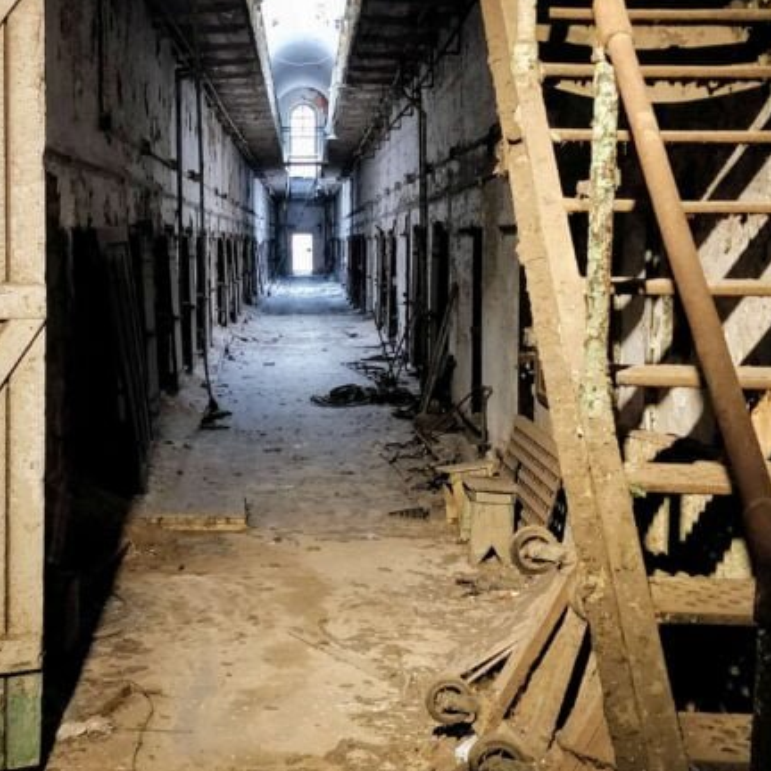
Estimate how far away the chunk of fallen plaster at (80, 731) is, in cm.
488.7
